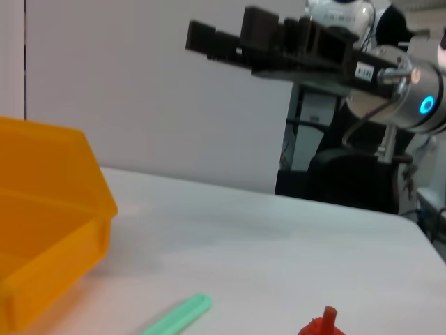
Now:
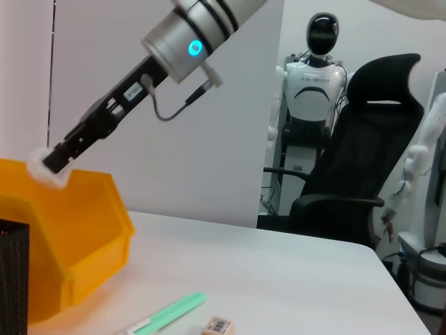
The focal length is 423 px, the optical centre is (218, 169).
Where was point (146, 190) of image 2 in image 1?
[144, 146]
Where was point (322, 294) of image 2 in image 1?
[363, 293]
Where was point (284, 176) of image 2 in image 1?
[300, 127]
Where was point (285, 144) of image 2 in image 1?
[302, 92]
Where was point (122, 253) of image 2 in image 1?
[98, 241]
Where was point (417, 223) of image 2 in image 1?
[439, 179]
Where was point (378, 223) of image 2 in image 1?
[400, 180]
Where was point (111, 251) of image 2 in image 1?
[80, 242]
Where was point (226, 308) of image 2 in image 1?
[238, 315]
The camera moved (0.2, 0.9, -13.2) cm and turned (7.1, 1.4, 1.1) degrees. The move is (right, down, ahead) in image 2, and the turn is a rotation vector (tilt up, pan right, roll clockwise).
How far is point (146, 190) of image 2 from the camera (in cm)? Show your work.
Same point in image 1: (144, 146)
Lens distortion: small
Without the rotation = (144, 146) rotated by (-7.1, -1.4, -1.1) degrees = (133, 200)
Parallax in x = 133 − 146 = -13 px
Pixels from centre = 133 − 218 = -85 px
Depth = (focal length × move right − pixels from centre × move ahead) / parallax = (423 × 0.2 − (-85) × (-13.2)) / (-13) = (84.6 − 1122) / (-13) = -1037.4 / (-13) = 79.8 cm
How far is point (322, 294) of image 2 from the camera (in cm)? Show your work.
Same point in image 1: (363, 293)
Lens distortion: small
Without the rotation = (363, 293) rotated by (-7.1, -1.4, -1.1) degrees = (361, 348)
Parallax in y = 348 − 294 = 54 px
Pixels from centre = 348 − 169 = 179 px
Depth = (focal length × move down − pixels from centre × move ahead) / parallax = (423 × 0.9 − 179 × (-13.2)) / 54 = (380.7 − (-2362.8)) / 54 = 2743.5 / 54 = 50.8 cm
